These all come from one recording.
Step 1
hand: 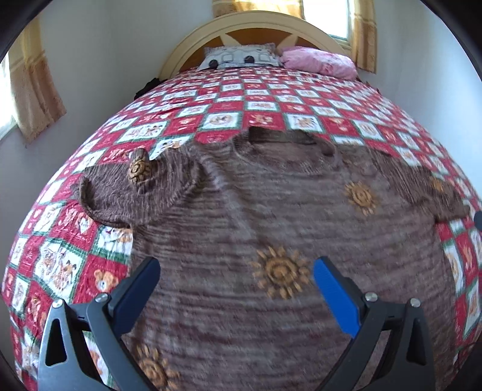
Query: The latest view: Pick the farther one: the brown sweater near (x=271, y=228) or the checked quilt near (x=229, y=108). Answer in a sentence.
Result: Given the brown sweater near (x=271, y=228) and the checked quilt near (x=229, y=108), the farther one from the lens is the checked quilt.
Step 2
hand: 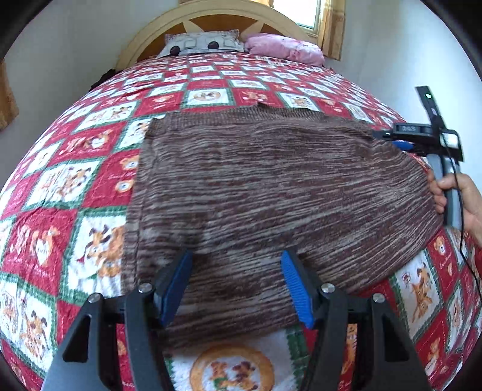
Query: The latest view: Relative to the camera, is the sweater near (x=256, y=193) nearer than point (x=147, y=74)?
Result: yes
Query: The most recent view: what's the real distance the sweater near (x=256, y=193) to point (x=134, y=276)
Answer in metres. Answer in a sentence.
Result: In the real scene, the sweater near (x=256, y=193) and point (x=134, y=276) are separated by 0.109 m, point to point.
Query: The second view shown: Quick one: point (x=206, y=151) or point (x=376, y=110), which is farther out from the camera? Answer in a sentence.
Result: Between point (x=206, y=151) and point (x=376, y=110), the one that lies farther from the camera is point (x=376, y=110).
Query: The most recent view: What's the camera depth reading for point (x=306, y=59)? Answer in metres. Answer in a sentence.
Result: The distance from the camera to point (x=306, y=59) comes out to 0.919 m.
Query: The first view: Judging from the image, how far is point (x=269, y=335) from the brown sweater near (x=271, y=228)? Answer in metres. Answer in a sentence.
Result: In the real scene, point (x=269, y=335) and the brown sweater near (x=271, y=228) are separated by 0.111 m, point to point.
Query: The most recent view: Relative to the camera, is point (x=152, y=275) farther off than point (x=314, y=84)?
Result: no
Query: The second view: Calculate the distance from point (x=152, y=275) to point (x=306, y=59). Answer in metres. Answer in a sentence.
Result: The segment joining point (x=152, y=275) and point (x=306, y=59) has a length of 1.450 m.
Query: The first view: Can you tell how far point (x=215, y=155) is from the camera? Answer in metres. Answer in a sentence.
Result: The camera is separated from point (x=215, y=155) by 0.291 m.
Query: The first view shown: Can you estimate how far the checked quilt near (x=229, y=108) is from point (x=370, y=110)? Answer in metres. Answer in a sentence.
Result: The 3D distance between point (x=370, y=110) and the checked quilt near (x=229, y=108) comes to 0.541 m.
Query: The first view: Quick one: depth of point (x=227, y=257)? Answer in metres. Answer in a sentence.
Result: As far as I can tell, point (x=227, y=257) is 0.179 m from the camera.
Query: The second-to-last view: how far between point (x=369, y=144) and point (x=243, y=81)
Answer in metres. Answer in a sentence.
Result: The estimated distance from point (x=243, y=81) to point (x=369, y=144) is 0.608 m.
